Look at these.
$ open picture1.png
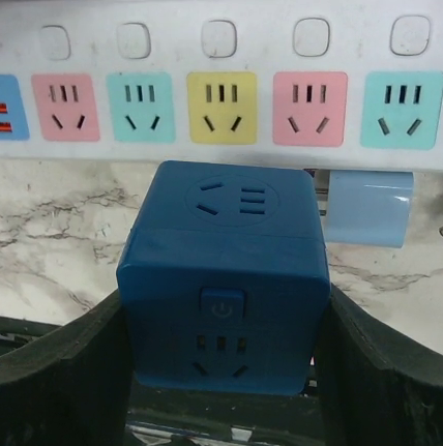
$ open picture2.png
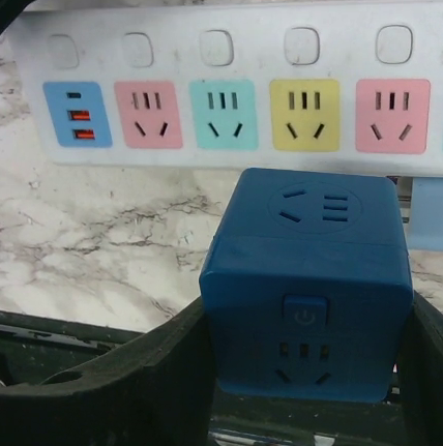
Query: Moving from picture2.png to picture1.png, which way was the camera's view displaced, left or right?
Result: right
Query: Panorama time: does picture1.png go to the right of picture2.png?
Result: yes
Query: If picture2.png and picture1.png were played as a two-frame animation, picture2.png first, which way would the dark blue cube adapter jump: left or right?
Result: left
